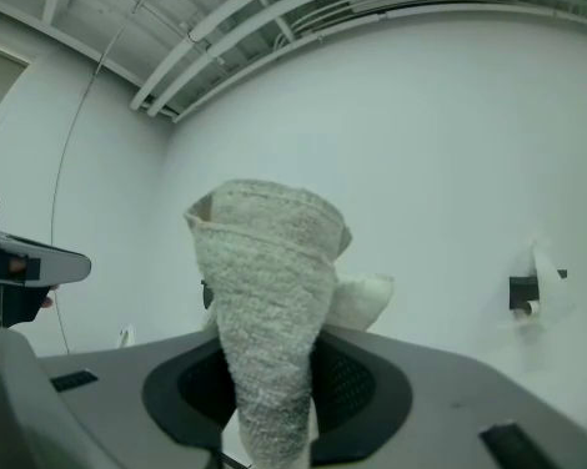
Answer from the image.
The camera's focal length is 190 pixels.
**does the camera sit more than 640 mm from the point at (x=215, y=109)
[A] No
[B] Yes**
[B] Yes

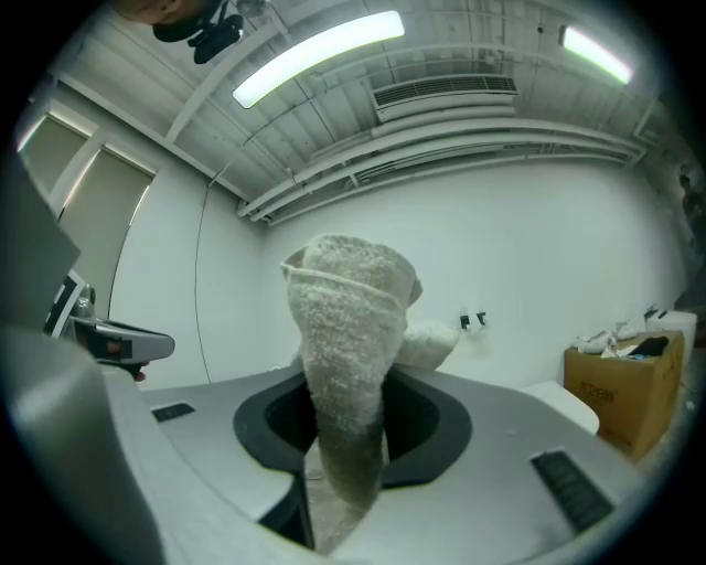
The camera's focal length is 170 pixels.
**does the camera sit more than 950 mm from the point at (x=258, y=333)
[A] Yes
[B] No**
[A] Yes

